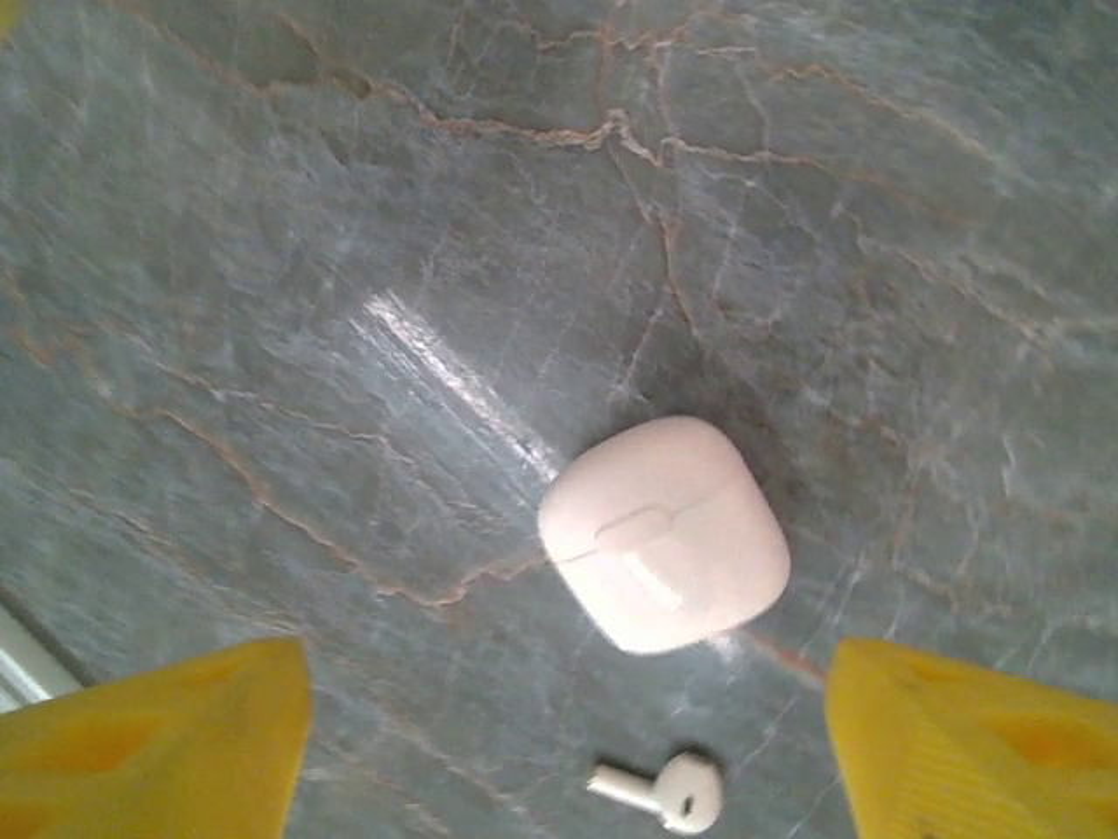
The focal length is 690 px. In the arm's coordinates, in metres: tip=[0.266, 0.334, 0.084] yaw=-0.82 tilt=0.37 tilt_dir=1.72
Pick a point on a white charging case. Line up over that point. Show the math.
White charging case: at (664, 533)
Where the gripper would land: (633, 547)
Offset right in the picture ~ 0.006 m
Offset up in the picture ~ 0.003 m
Picture right, in the arm's axes = (cos(yaw), sin(yaw)) = (cos(-0.82), sin(-0.82)) = (0.682, -0.731)
Picture up, in the arm's axes = (-sin(yaw), cos(yaw)) = (0.731, 0.682)
Move = offset right * picture right + offset up * picture up = 0.006 * (0.682, -0.731) + 0.003 * (0.731, 0.682) = (0.006, -0.002) m
New position = tip + move = (0.266, 0.334) + (0.006, -0.002) = (0.272, 0.332) m
Distance to move = sqrt(0.006**2 + (-0.002)**2) = 0.006 m
Already lined up (within 0.02 m)? 0.006 < 0.02, so yes
